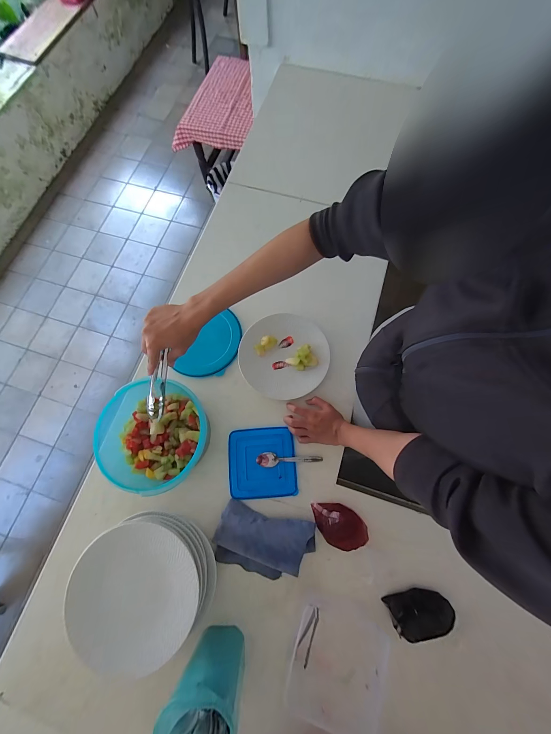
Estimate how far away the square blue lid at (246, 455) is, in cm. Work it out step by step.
Opposite edges: (263, 428), (263, 499)
Physical span ≈ 15.0 cm
Apparent span = 499 − 428 = 71 px
Focal length ≈ 270 px
Distance = focal length × physical span / apparent span = 270 × 15.0 / 71 = 57.0 cm
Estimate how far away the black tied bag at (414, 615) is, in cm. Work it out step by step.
Opposite edges: (389, 614), (455, 614)
Physical span ≈ 11.7 cm
Apparent span = 455 − 389 = 66 px
Distance = focal length × physical span / apparent span = 270 × 11.7 / 66 = 47.9 cm
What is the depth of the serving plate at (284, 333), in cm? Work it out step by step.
Opposite edges: (237, 357), (330, 357)
Physical span ≈ 21.4 cm
Apparent span = 330 − 237 = 93 px
Distance = focal length × physical span / apparent span = 270 × 21.4 / 93 = 62.1 cm
